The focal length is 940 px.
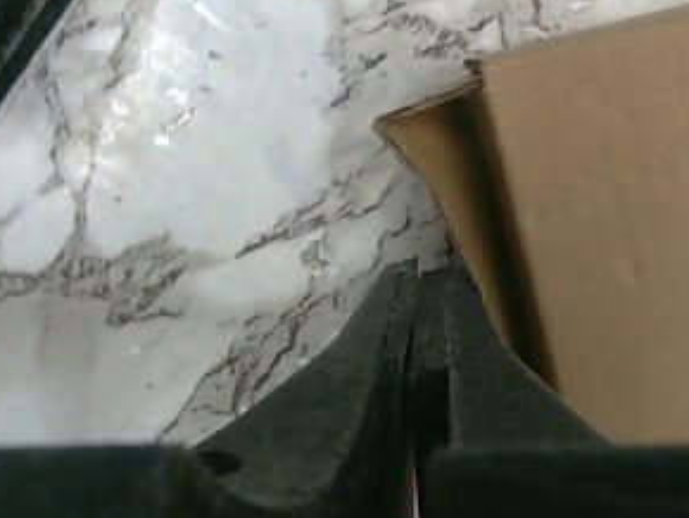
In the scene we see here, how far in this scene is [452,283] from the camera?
0.134m

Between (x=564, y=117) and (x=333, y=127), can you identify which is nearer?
(x=564, y=117)

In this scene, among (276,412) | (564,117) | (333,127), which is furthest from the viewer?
(333,127)

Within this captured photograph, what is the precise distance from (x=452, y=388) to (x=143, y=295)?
0.088 meters

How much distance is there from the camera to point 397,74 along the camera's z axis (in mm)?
157

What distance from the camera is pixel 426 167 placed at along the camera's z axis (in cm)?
14.3

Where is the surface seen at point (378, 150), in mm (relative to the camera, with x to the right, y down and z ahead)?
(6, -19, 160)

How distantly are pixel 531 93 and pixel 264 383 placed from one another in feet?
0.245

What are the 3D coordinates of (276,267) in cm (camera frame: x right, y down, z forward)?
(-1.1, 0.1, 16.6)

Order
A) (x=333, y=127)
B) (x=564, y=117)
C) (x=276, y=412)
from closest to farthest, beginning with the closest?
(x=276, y=412) → (x=564, y=117) → (x=333, y=127)

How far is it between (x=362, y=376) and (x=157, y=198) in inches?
3.07

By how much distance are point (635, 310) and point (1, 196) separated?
4.23 inches

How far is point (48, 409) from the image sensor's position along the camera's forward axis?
0.175 m

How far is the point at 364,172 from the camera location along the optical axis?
6.36 inches

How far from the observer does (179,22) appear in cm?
15.9

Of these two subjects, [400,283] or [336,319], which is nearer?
[400,283]

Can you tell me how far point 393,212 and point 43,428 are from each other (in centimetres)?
7.3

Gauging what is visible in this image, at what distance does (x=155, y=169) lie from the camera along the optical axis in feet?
0.539

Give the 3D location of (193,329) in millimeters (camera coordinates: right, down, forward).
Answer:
(-26, 12, 170)

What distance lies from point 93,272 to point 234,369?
0.029 metres

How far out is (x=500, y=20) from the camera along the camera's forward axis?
0.505ft

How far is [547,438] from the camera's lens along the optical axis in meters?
0.081

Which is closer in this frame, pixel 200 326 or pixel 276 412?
pixel 276 412
